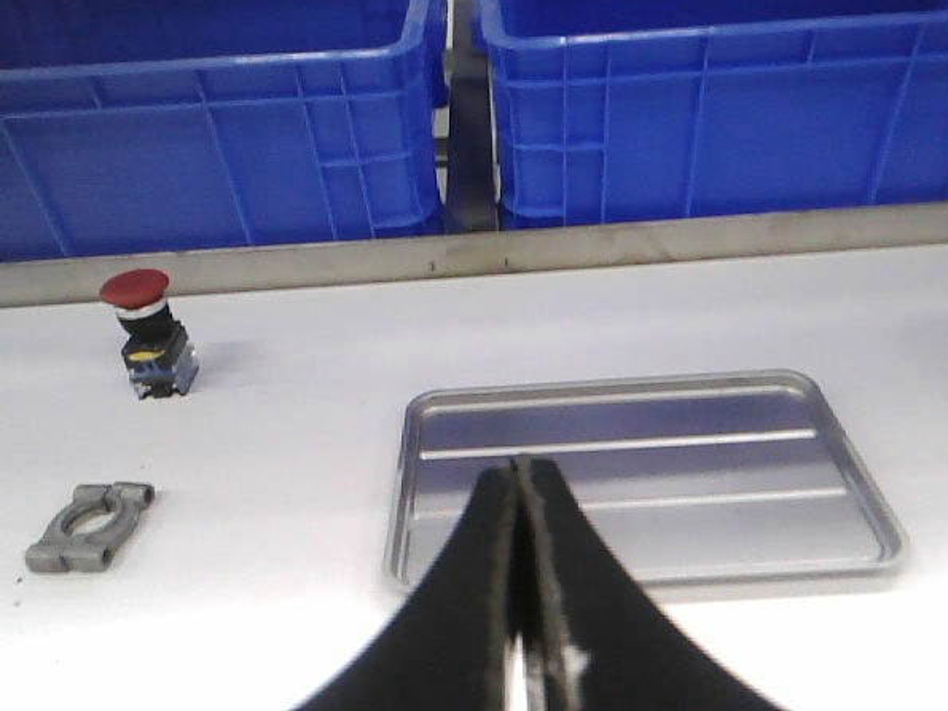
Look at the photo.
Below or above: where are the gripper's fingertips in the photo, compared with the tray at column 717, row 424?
below
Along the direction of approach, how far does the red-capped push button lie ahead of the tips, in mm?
339
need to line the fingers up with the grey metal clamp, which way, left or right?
left
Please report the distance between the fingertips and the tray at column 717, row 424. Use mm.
345
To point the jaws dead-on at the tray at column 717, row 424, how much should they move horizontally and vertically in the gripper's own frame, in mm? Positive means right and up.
(114, -143)
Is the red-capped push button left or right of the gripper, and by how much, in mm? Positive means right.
-223
